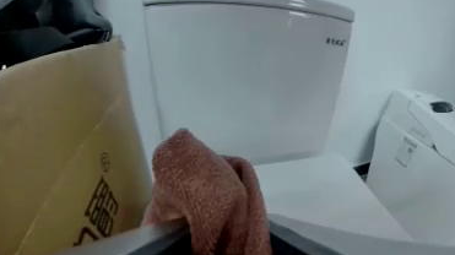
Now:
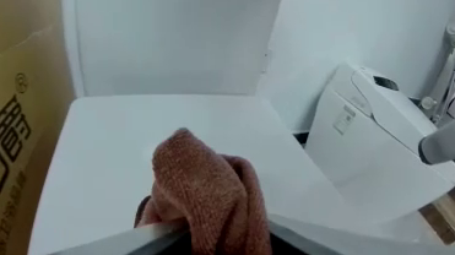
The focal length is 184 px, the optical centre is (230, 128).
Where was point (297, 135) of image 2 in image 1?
[358, 168]
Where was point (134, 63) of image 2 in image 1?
[216, 138]
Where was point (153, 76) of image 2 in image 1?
[234, 148]
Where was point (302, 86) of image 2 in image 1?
[358, 120]
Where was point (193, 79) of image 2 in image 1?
[270, 145]
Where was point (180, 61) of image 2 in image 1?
[259, 132]
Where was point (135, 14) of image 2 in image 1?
[216, 94]
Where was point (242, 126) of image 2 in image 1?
[325, 193]
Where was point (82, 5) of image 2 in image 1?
[162, 89]
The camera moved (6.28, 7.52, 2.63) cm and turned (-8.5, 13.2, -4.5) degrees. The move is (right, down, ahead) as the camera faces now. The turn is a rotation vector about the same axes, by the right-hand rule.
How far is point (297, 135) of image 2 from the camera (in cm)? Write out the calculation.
Match in image 1: (358, 168)
Lens distortion: too large to triangulate
Estimated depth ≈ 97.4 cm
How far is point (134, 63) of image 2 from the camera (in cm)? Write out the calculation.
Match in image 1: (216, 138)
Lens distortion: too large to triangulate
Estimated depth ≈ 27.6 cm
